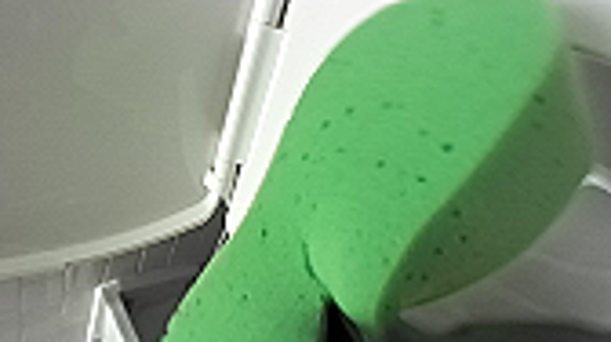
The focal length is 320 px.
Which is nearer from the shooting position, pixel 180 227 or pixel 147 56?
pixel 147 56

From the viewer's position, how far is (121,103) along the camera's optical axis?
24.7cm

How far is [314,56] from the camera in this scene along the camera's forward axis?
0.788 ft

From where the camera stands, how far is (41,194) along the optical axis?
0.825 ft

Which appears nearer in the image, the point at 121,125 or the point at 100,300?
the point at 121,125

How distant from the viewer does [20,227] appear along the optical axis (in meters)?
0.254

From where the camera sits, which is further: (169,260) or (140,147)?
(169,260)

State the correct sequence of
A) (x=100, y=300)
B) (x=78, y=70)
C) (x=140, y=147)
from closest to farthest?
(x=78, y=70) < (x=140, y=147) < (x=100, y=300)

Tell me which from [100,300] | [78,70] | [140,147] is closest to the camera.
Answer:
[78,70]

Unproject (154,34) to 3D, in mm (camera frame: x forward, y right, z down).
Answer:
(234, -105, -103)

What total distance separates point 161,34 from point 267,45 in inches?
3.13

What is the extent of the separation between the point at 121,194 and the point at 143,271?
0.637 m

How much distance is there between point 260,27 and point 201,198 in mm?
175

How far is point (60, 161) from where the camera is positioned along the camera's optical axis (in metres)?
0.247

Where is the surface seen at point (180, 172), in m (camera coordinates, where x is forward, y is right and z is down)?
(0.302, -0.111, -0.001)

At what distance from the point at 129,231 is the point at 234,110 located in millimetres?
154

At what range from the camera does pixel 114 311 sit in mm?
727

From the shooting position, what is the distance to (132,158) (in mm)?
273

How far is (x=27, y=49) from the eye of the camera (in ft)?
0.668

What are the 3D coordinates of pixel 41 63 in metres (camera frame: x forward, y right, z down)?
(0.211, -0.171, -0.074)

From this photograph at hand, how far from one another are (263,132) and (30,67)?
0.550ft

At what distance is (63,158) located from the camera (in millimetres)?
247

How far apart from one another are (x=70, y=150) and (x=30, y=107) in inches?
1.58
